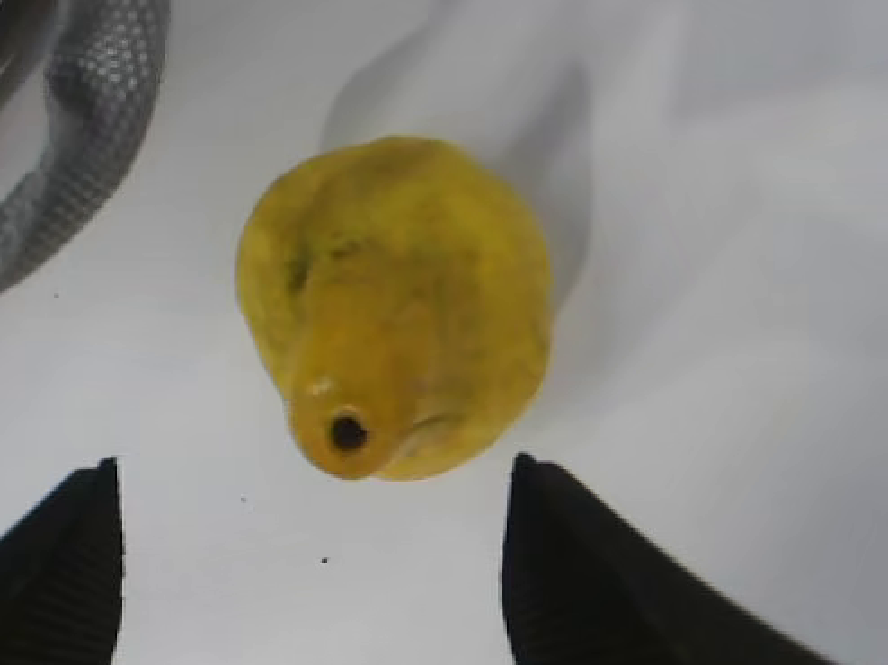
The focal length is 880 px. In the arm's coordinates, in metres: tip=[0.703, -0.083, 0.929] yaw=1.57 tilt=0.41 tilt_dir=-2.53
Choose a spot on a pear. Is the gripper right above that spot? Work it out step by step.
Pear: at (398, 304)
Going straight down, the gripper lands at: (344, 474)
Offset right in the image ≈ 0.007 m
Offset up in the image ≈ 0.028 m
Image right, in the arm's axes = (cos(yaw), sin(yaw)) = (cos(1.57), sin(1.57)) = (0.001, 1.000)
Image up, in the arm's axes = (-sin(yaw), cos(yaw)) = (-1.000, 0.001)
Move = offset right × image right + offset up × image up = 0.007 × (0.001, 1.000) + 0.028 × (-1.000, 0.001) = (-0.028, 0.007) m
New position = tip + move = (0.703, -0.083) + (-0.028, 0.007) = (0.675, -0.076) m
Distance to move = √((-0.028)² + 0.007²) = 0.029 m
Lined up (within 0.02 m)? 0.029 ≥ 0.02, so no
